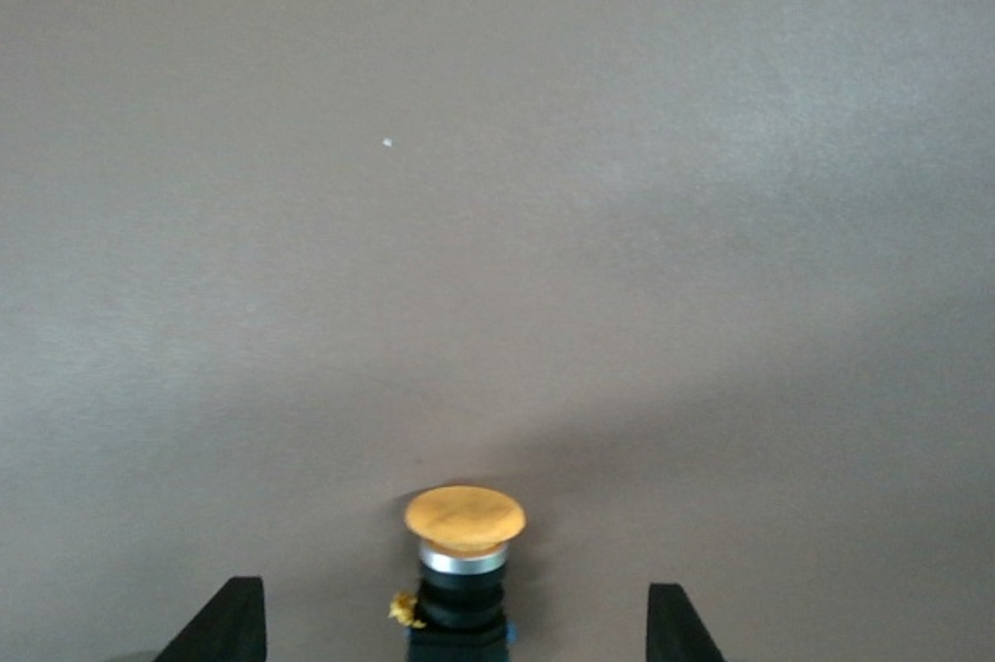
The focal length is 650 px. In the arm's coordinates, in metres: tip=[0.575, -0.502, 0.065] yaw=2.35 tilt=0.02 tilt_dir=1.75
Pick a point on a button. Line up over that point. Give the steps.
Button: at (459, 612)
Where the gripper would land: (462, 558)
Error right in the image: about -0.002 m
Error up in the image: about -0.019 m
Image right, in the arm's axes = (cos(yaw), sin(yaw)) = (cos(2.35), sin(2.35)) = (-0.703, 0.711)
Image up, in the arm's axes = (-sin(yaw), cos(yaw)) = (-0.711, -0.703)
Move = error right * image right + error up * image up = -0.002 * (-0.703, 0.711) + (-0.019) * (-0.711, -0.703) = (0.015, 0.012) m
Target = tip + move = (0.575, -0.502) + (0.015, 0.012) = (0.590, -0.490) m
Distance to move = sqrt(0.015^2 + 0.012^2) = 0.019 m
Lined up before the move (within 0.02 m)? 0.019 < 0.02, so yes
